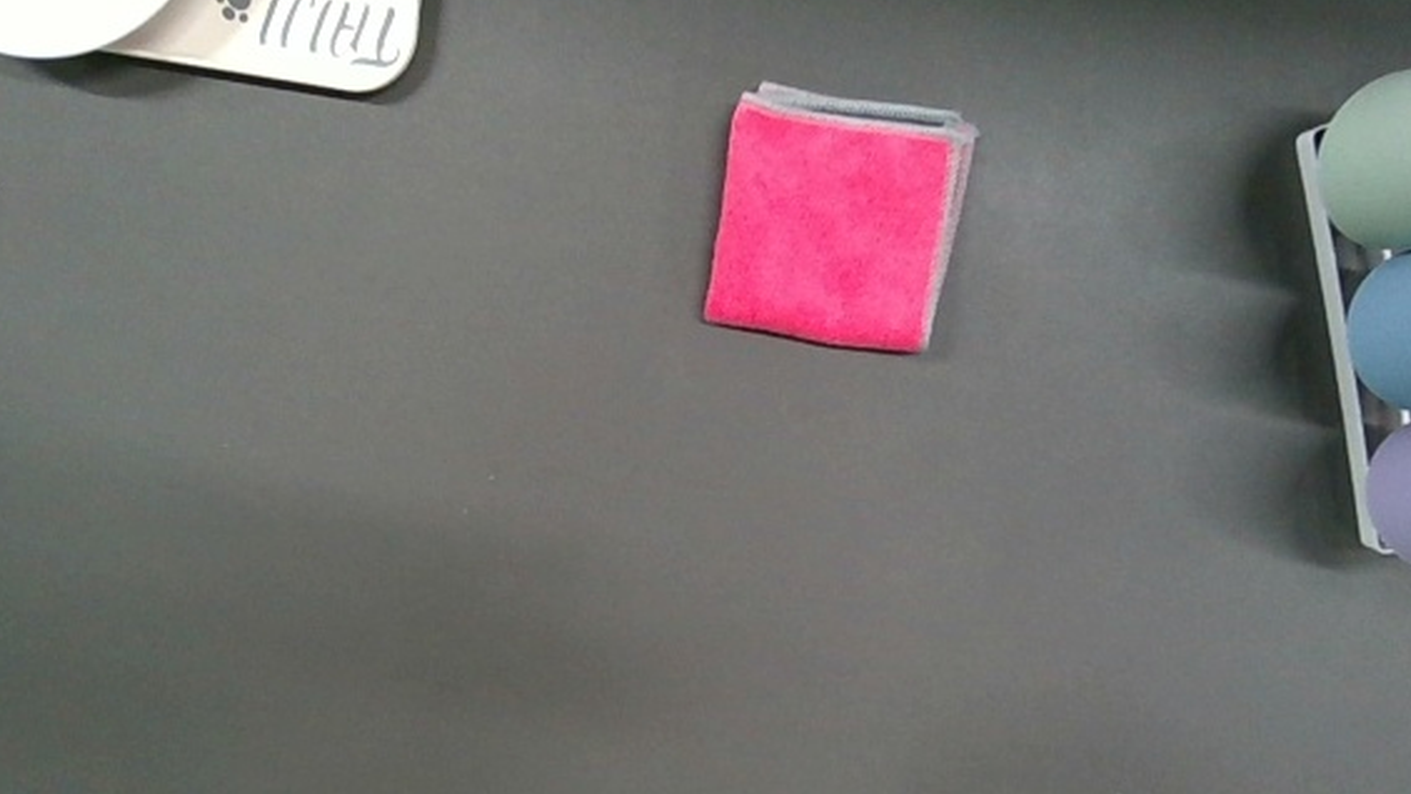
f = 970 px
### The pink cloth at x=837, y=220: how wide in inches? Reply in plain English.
The width across the pink cloth at x=837, y=220 works out to 4.7 inches.

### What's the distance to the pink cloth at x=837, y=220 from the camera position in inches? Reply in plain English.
From the viewpoint of this photo, the pink cloth at x=837, y=220 is 19.7 inches away.

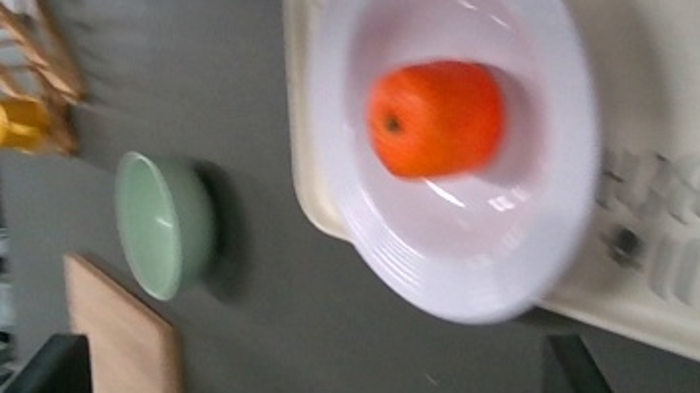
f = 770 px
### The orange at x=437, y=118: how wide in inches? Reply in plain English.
The width across the orange at x=437, y=118 works out to 2.9 inches.

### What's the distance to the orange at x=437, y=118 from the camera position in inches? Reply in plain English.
From the viewpoint of this photo, the orange at x=437, y=118 is 15.3 inches away.

